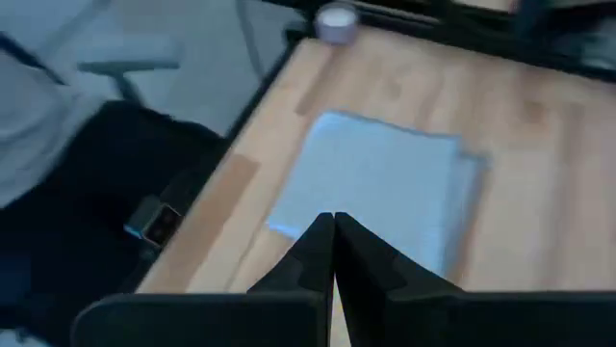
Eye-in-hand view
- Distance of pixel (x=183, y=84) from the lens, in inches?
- Looks like 62.7 in.
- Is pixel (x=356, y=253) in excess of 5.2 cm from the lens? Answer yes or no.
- yes
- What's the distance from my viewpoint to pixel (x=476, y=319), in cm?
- It's roughly 3.5 cm from the lens.
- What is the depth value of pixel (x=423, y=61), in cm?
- Estimated at 50.1 cm.
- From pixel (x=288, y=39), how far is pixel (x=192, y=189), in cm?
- It's about 32.8 cm.
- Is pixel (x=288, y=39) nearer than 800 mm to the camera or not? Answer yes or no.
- yes
